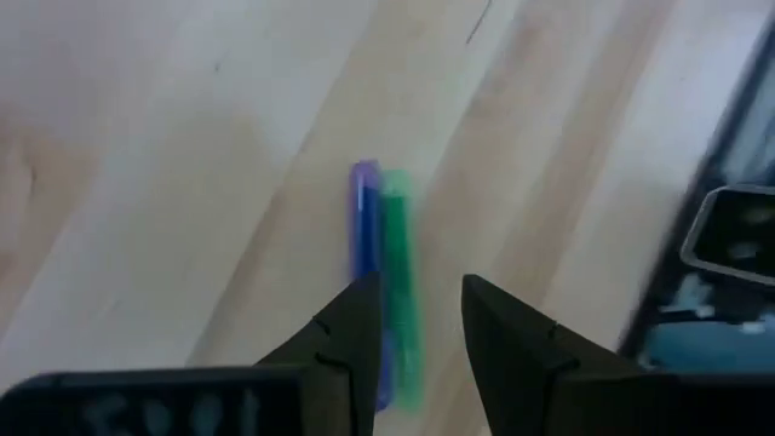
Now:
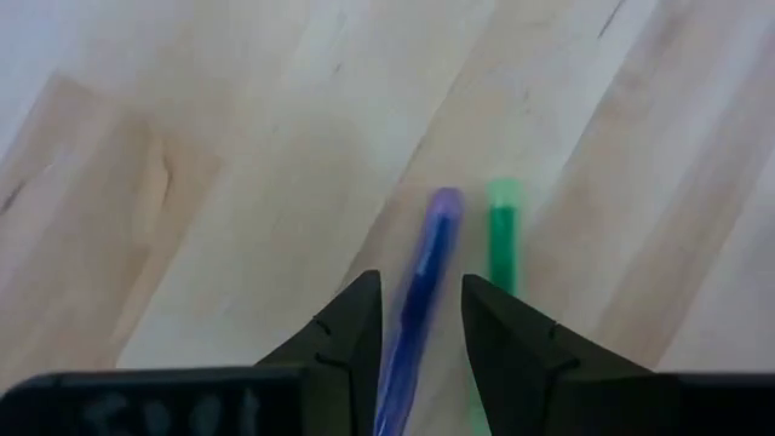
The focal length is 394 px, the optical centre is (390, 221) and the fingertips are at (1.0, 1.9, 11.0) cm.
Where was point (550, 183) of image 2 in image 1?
[429, 173]
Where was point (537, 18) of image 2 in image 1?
[411, 24]
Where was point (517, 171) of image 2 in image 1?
[397, 162]
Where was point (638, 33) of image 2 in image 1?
[499, 42]
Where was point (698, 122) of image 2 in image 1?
[551, 120]
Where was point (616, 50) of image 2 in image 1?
[482, 56]
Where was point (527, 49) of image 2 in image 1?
[403, 51]
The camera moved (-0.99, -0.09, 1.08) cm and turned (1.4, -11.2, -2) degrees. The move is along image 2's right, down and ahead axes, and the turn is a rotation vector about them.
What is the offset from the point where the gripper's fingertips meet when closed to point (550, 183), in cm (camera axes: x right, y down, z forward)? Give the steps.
Match in image 1: (429, 173)
Lens distortion: small
With the camera's turn undone = (429, 173) rotated by (-1.4, 11.2, 2) degrees = (511, 184)
Shift in x = 511 - 550 = -39 px
Pixels from centre = 511 - 390 = 121 px
Depth = (focal length · move right - pixels from centre · move ahead) / shift = (394 · (-0.99) - 121 · 1.08) / (-39) = (-390.06 - 130.68) / (-39) = -520.74 / (-39) = 13.4 cm
Right of the camera = (x - centre x) · depth / focal length = (550 - 390) · 13.4 / 394 = 5.4 cm
Down from the camera = (y - centre y) · depth / focal length = (183 - 221) · 13.4 / 394 = -1.3 cm
Offset = (right, down, depth) - fingertips = (5.4, -1.3, 13.4) - (1.0, 1.9, 11.0) = (4.4, -3.2, 2.4) cm
Between the fingers? no
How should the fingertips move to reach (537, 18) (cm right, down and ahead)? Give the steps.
Match in image 1: (411, 24)
Lens distortion: small
With the camera's turn undone = (411, 24) rotated by (-1.4, 11.2, 2) degrees = (496, 32)
Shift in x = 496 - 537 = -41 px
Pixels from centre = 496 - 390 = 106 px
Depth = (focal length · move right - pixels from centre · move ahead) / shift = (394 · (-0.99) - 106 · 1.08) / (-41) = (-390.06 - 114.48) / (-41) = -504.54 / (-41) = 12.3 cm
Right of the camera = (x - centre x) · depth / focal length = (537 - 390) · 12.3 / 394 = 4.6 cm
Down from the camera = (y - centre y) · depth / focal length = (18 - 221) · 12.3 / 394 = -6.3 cm
Offset = (right, down, depth) - fingertips = (4.6, -6.3, 12.3) - (1.0, 1.9, 11.0) = (3.6, -8.2, 1.3) cm
Between the fingers? no
